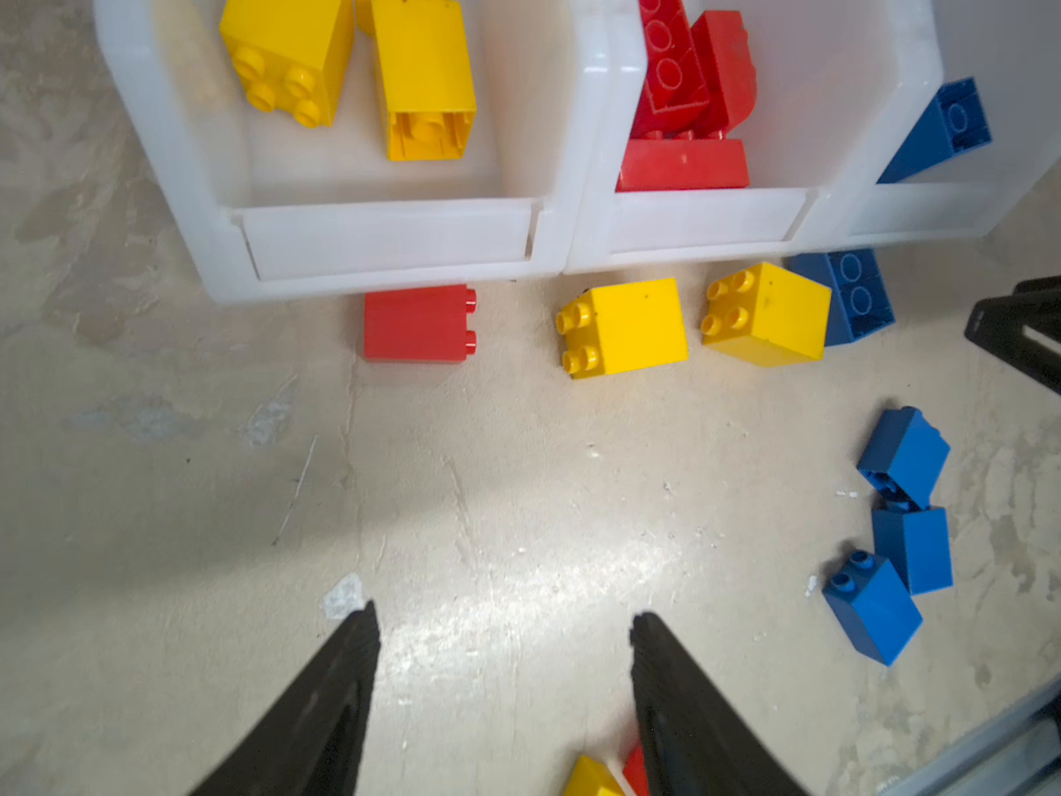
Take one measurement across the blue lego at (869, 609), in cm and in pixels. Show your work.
Actual size ≈ 3.5 cm
Edge pixels: (842, 626), (905, 588)
Size in pixels = √((905 - 842)² + (626 - 588)²) = 74 px
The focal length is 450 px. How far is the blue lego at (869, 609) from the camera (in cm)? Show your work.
Distance = focal length · actual size / size in pixels = 450 · 3.5 / 74 = 21.3 cm
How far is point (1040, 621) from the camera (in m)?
0.264
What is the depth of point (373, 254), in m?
0.141
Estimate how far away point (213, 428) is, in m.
0.161
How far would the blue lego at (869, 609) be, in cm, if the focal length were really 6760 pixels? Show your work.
Distance = focal length · actual size / size in pixels = 6760 · 3.5 / 74 = 319.7 cm
